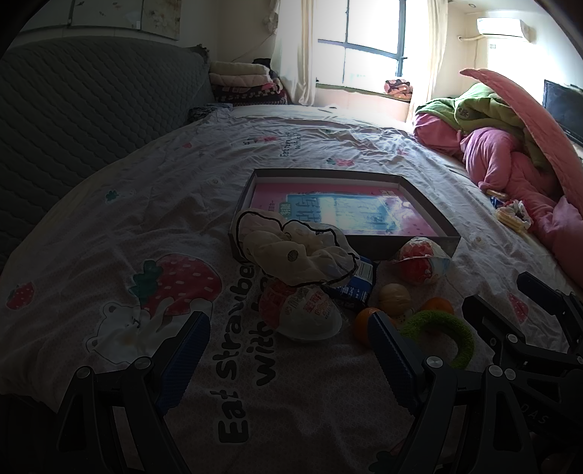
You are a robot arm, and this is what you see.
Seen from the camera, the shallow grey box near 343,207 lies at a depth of 369 mm.
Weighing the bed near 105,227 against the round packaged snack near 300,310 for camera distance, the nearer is the round packaged snack.
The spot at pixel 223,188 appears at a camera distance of 416 mm.
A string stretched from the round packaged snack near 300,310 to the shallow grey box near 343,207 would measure 237 mm.
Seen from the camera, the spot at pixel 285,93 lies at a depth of 2282 mm.
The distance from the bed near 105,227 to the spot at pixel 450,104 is 1364 mm.
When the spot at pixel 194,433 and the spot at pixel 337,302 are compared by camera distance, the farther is the spot at pixel 337,302.
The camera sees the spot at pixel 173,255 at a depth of 255 mm.
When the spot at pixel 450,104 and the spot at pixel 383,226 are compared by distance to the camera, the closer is the spot at pixel 383,226.
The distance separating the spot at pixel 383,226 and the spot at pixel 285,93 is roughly 2542 mm.
